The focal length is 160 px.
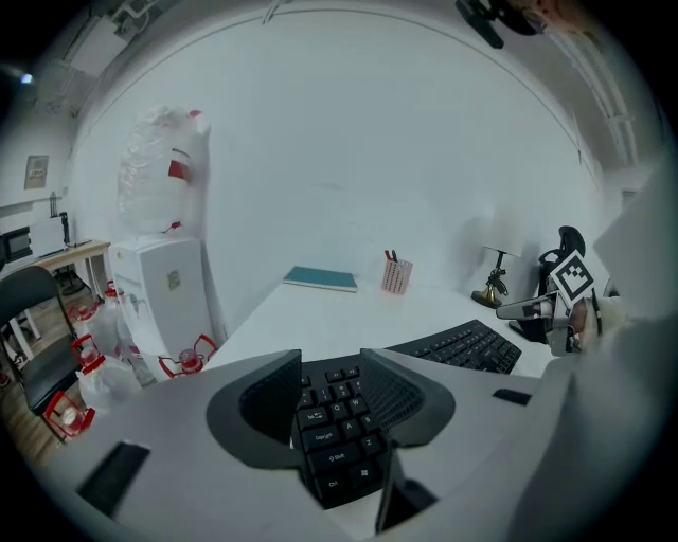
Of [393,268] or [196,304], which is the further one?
[196,304]

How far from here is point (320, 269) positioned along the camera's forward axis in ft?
1.924

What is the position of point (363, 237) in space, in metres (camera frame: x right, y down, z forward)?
(0.093, -0.115, 0.556)

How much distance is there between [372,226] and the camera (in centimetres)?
54.5

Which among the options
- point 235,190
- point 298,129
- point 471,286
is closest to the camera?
point 298,129

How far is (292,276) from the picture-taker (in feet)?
1.570

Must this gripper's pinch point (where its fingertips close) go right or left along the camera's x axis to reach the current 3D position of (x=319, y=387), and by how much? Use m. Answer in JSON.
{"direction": "left", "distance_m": 0.027}

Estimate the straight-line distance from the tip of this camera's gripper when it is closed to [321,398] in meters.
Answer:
0.078

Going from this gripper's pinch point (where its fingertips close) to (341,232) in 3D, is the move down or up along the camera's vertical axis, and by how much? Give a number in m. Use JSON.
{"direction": "up", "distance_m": 0.186}

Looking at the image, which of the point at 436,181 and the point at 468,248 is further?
the point at 468,248

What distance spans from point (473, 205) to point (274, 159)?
0.788 metres

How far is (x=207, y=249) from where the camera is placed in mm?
579

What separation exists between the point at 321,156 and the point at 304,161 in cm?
6.2

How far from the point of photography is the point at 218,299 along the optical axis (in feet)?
2.104

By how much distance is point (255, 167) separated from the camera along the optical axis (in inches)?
19.40

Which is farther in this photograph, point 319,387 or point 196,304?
point 196,304

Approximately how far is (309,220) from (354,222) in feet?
0.514

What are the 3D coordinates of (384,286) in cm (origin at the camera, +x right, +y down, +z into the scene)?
(14.8, 5.3, 49.6)

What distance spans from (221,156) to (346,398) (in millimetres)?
827

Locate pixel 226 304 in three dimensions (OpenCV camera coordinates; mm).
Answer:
(-519, 161, 647)

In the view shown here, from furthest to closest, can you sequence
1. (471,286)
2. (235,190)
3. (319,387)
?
(471,286) > (235,190) > (319,387)

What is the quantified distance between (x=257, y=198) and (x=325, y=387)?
24.10 inches

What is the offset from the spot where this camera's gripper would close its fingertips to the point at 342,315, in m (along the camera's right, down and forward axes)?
(0.003, 0.045, 0.221)

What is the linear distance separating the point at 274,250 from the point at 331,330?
0.415m

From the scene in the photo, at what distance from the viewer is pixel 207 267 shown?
60.0 cm

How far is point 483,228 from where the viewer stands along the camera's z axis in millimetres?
530

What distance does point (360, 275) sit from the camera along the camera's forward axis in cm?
59.5
